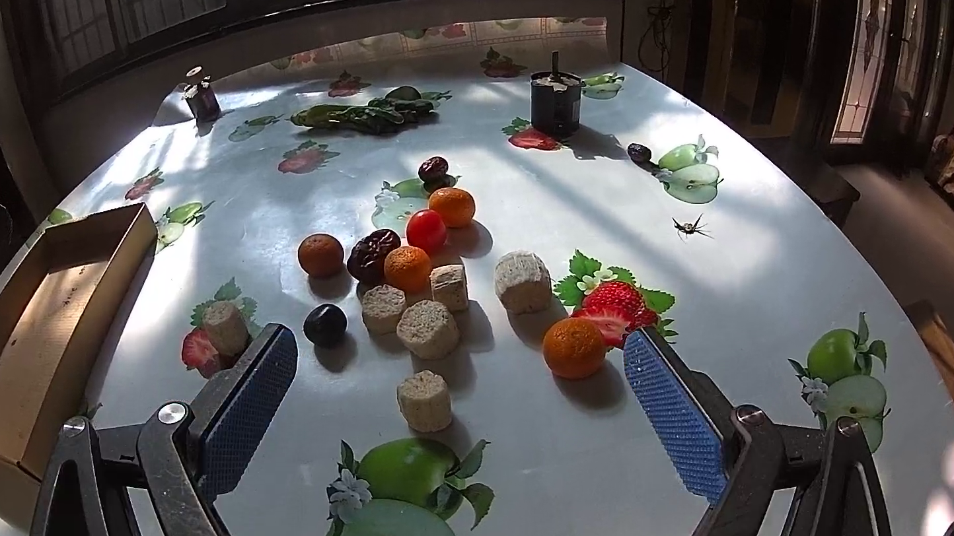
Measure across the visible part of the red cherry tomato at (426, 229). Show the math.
Physical span ≈ 2.9 cm
Endpoints: (407, 221), (446, 238)
Span in the image = √((446 - 407)² + (238 - 221)²) = 43 px
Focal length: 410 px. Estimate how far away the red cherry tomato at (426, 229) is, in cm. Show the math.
Depth = focal length · physical span / span in the image = 410 · 2.9 / 43 = 27.7 cm
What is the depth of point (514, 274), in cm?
22.9
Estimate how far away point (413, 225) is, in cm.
28.1
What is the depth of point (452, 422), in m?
0.18
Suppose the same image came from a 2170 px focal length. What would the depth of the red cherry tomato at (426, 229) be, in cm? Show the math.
Depth = focal length · physical span / span in the image = 2170 · 2.9 / 43 = 146.3 cm
